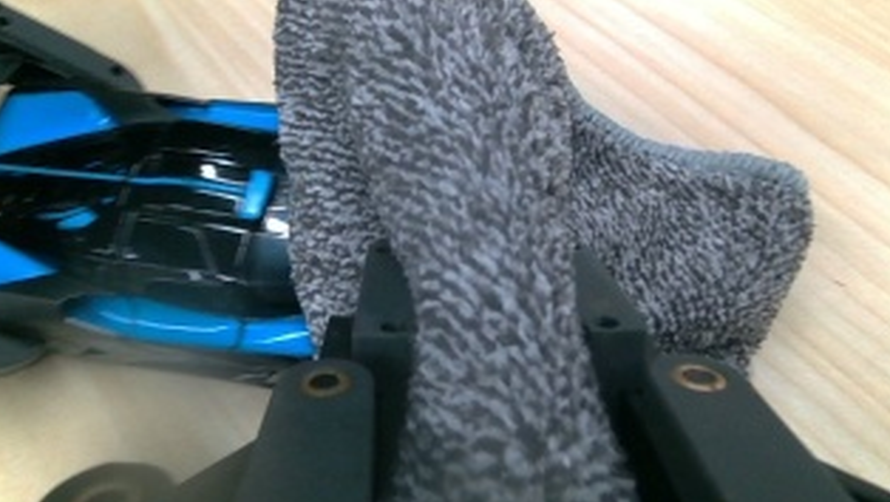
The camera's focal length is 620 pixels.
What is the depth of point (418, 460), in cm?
6.3
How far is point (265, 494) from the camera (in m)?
0.05
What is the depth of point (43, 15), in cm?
20.7
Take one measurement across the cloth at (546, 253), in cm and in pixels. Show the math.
True size ≈ 8.8 cm
Edge pixels: (290, 253), (803, 253)
Size in pixels = 803 - 290 = 513 px
